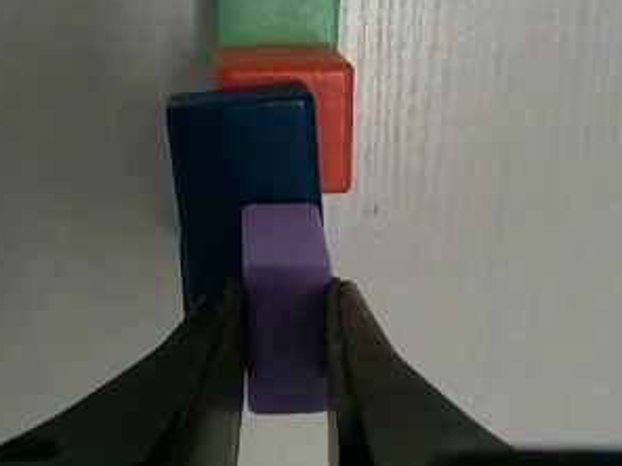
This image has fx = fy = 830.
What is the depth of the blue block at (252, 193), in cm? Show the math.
Real span ≈ 2.9 cm
Opposite edges: (178, 201), (320, 187)
Apparent span = √((320 − 178)² + (201 − 187)²) = 143 px
Distance = focal length × real span ÷ apparent span = 830 × 2.9 ÷ 143 = 16.8 cm
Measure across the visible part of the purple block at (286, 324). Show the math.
Real span ≈ 3.9 cm
Opposite edges: (286, 204), (286, 412)
Apparent span = 412 − 204 = 208 px
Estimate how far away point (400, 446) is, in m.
0.076
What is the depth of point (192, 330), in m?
0.115
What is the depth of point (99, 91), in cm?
23.0
